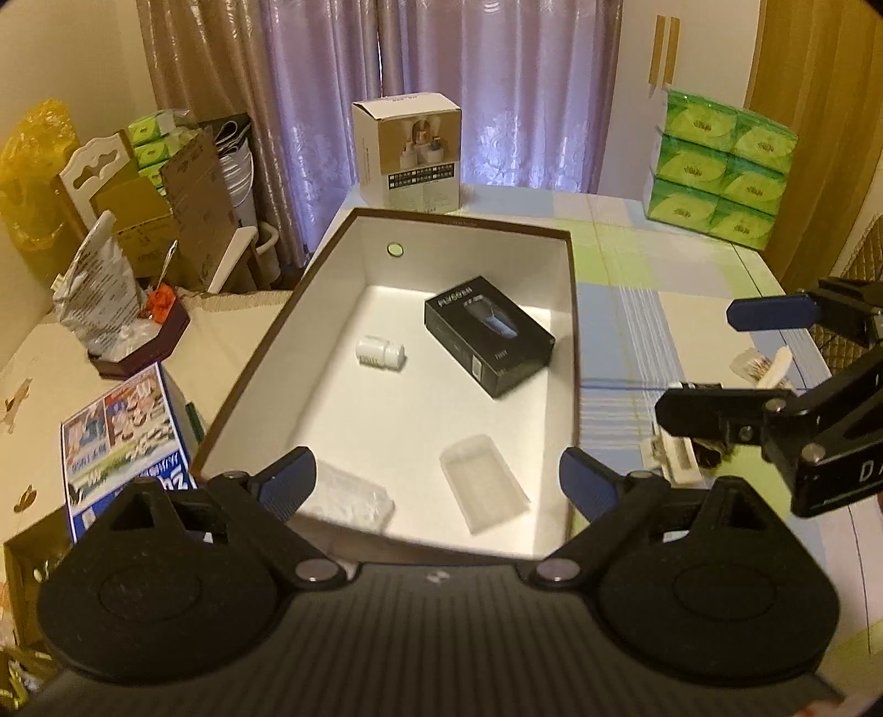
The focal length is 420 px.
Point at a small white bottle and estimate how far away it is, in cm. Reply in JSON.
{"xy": [381, 353], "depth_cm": 40.5}
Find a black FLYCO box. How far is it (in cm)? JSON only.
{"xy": [489, 334], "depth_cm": 38.9}
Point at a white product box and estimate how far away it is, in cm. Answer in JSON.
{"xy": [409, 152], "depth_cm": 49.6}
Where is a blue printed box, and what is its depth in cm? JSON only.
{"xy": [122, 436], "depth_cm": 40.9}
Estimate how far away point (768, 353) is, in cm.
42.8
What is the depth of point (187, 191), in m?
0.873
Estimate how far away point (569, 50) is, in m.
0.938
